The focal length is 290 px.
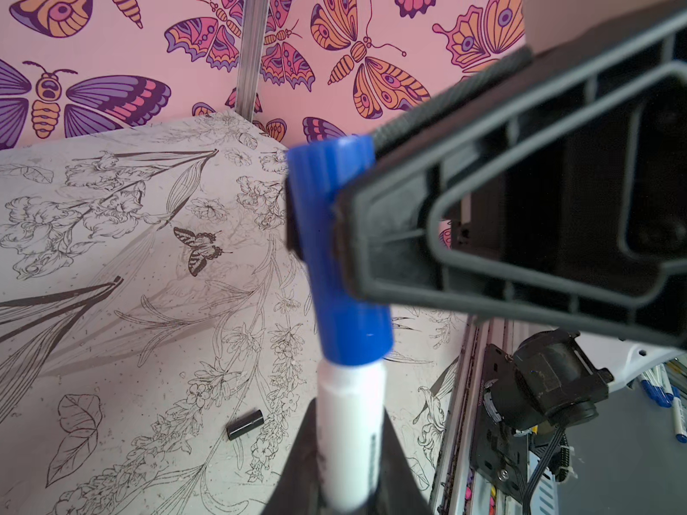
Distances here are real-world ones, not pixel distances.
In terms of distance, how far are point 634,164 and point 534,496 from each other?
452 millimetres

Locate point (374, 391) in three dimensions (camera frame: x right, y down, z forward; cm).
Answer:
(0.6, 2.4, 5.5)

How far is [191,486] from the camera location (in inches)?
10.16

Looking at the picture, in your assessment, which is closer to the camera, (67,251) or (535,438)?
(67,251)

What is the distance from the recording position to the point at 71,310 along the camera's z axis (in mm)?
311

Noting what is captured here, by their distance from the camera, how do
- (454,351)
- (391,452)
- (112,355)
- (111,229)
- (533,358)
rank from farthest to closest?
(454,351)
(111,229)
(533,358)
(112,355)
(391,452)

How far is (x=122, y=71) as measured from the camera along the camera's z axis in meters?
0.493

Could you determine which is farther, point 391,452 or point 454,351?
point 454,351

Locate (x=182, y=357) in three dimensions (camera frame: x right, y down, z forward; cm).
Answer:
(-17.6, 10.2, 32.1)

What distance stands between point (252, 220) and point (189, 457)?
325 mm

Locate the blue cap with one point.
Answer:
(319, 213)

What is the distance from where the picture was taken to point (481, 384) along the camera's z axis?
17.13 inches

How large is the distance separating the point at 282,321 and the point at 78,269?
243 millimetres

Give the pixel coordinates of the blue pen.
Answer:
[351,423]

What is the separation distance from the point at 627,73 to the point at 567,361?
363 millimetres

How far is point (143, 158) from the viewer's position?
50.1 centimetres

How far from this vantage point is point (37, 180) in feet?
1.305

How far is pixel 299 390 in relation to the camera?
13.52 inches

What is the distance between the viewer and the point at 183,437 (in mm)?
277
